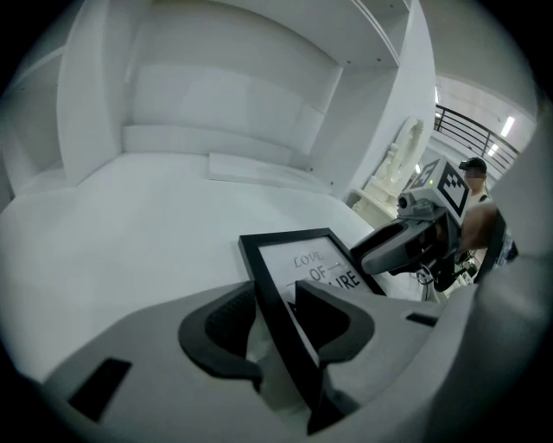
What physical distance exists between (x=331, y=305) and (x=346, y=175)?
442 millimetres

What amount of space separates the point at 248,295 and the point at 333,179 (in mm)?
470

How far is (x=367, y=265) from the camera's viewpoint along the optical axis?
5.28 inches

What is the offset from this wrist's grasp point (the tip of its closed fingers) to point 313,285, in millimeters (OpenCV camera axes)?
(21, -1, -15)

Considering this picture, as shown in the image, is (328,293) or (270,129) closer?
(328,293)

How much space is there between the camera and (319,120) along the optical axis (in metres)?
0.45

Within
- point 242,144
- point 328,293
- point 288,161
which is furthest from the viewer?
point 288,161

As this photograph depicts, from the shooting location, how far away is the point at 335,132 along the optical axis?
0.42 m

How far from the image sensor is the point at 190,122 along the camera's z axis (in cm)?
29.6

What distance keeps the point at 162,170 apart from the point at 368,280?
42.0cm

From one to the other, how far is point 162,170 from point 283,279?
31.7 centimetres

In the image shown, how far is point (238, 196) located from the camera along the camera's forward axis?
22.7cm

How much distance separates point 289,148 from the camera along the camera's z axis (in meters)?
0.48

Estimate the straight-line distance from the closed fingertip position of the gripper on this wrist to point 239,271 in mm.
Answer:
47

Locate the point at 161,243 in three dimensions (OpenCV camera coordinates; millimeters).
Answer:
(-121, 26, 109)

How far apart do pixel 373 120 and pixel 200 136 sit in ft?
1.74

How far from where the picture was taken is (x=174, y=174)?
219 millimetres

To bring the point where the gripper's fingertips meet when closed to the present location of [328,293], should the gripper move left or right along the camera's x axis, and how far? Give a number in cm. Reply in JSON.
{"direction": "right", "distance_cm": 2.7}

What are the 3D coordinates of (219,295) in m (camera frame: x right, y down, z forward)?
(-0.038, 0.051, 0.076)

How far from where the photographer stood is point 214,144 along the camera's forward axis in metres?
0.35

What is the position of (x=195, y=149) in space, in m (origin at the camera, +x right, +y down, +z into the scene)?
(-0.248, -0.213, 0.333)

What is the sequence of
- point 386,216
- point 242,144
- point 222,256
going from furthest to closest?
point 386,216
point 242,144
point 222,256

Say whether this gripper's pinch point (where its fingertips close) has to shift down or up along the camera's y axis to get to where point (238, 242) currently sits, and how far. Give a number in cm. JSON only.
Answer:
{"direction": "up", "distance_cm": 2.6}

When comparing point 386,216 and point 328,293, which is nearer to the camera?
point 328,293

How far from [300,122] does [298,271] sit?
530mm

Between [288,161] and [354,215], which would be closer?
[354,215]

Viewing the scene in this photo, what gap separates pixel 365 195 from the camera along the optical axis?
0.80 m
